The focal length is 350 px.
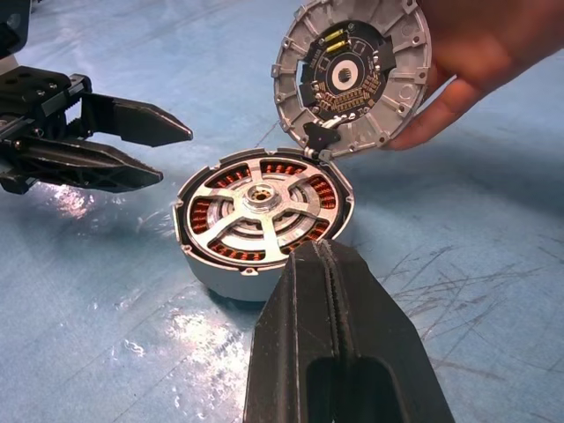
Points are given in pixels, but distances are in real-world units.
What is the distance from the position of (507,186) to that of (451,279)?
0.083 metres

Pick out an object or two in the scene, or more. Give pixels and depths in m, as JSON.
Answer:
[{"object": "lid", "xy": [352, 71], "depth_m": 0.183}, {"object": "motor housing", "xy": [231, 282], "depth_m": 0.159}, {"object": "spoked rotor", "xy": [263, 211], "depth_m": 0.176}]

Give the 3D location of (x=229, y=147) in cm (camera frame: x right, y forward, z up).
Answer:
(-3.7, 26.9, 4.9)

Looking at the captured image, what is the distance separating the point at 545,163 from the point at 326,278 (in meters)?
0.226

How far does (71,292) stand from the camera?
0.194m

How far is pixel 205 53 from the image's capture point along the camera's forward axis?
1.299 ft

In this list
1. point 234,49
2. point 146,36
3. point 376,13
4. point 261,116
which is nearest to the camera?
point 376,13

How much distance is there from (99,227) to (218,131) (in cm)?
11.8

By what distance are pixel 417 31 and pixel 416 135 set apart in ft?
0.173

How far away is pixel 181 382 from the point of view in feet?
0.519

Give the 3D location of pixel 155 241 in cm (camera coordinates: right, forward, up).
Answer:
(-7.5, 21.4, -1.9)

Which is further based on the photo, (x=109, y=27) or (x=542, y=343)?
(x=109, y=27)

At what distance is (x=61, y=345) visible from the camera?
0.174m

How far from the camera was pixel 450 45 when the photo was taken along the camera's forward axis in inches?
6.46

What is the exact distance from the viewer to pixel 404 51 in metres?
0.167

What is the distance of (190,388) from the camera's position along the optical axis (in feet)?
0.512

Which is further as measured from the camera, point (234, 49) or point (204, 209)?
point (234, 49)

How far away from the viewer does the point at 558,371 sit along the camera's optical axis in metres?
0.145
